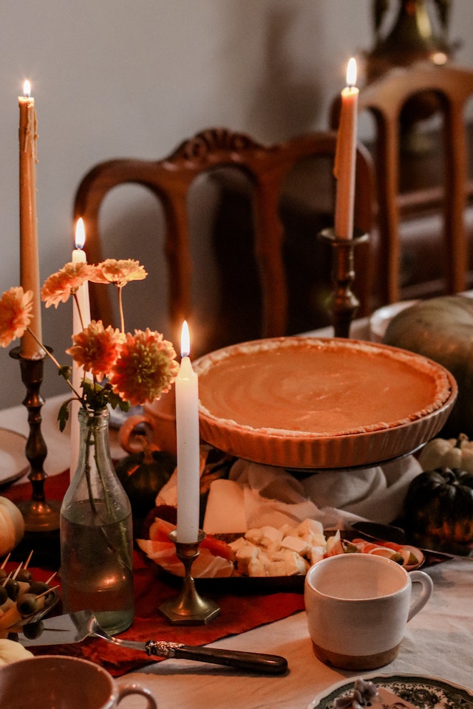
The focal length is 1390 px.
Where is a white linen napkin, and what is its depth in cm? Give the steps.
Pixel: (300, 495)
Edge pixels: (158, 504), (406, 489)
Span in pixels = √((406 − 158)² + (504 − 489)²) = 248 px
True span ≈ 27.0 cm
Depth = focal length × true span ÷ span in pixels = 1390 × 27.0 ÷ 248 = 151.3 cm
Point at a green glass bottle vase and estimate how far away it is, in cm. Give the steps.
Pixel: (97, 532)
Edge pixels: (91, 413), (109, 632)
Span in pixels = √((109 − 91)² + (632 − 413)²) = 220 px
True span ≈ 20.9 cm
Depth = focal length × true span ÷ span in pixels = 1390 × 20.9 ÷ 220 = 132.0 cm
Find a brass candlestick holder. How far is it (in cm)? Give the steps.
Pixel: (36, 450)
Edge pixels: (18, 347), (42, 530)
Span in pixels = √((42 − 18)² + (530 − 347)²) = 185 px
True span ≈ 19.9 cm
Depth = focal length × true span ÷ span in pixels = 1390 × 19.9 ÷ 185 = 149.5 cm
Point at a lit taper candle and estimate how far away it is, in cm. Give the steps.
Pixel: (29, 220)
Edge pixels: (26, 80), (31, 357)
Span in pixels = √((31 − 26)² + (357 − 80)²) = 277 px
True span ≈ 28.5 cm
Depth = focal length × true span ÷ span in pixels = 1390 × 28.5 ÷ 277 = 143.0 cm
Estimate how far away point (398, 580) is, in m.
1.313
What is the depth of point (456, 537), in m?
1.498
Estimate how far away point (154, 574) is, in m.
1.444
